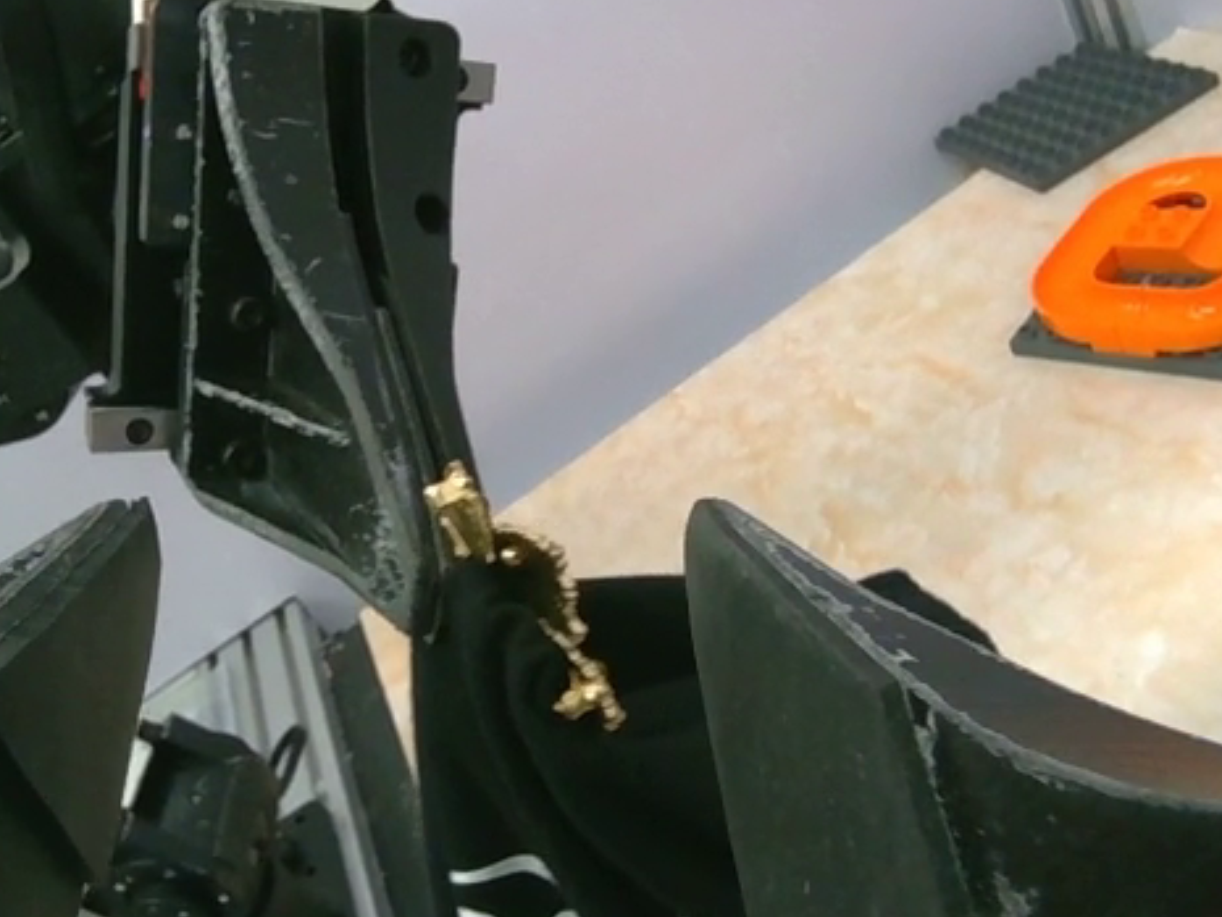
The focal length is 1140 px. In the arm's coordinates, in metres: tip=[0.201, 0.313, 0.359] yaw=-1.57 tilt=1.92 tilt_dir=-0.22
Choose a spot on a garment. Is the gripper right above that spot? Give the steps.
Garment: pixel (571, 810)
Where the gripper would land: (555, 724)
Error right in the picture ≈ -0.004 m
Error up in the picture ≈ -0.006 m
Picture right, in the arm's axes = (cos(yaw), sin(yaw)) = (cos(-1.57), sin(-1.57)) = (0.001, -1.000)
Picture up, in the arm's axes = (-sin(yaw), cos(yaw)) = (1.000, 0.001)
Move = error right · picture right + error up · picture up = -0.004 · (0.001, -1.000) + (-0.006) · (1.000, 0.001) = (-0.006, 0.004) m
New position = tip + move = (0.201, 0.313) + (-0.006, 0.004) = (0.195, 0.317) m
Length of the move = √((-0.006)² + 0.004²) = 0.007 m
Lined up (within 0.02 m)? 0.007 < 0.02, so yes
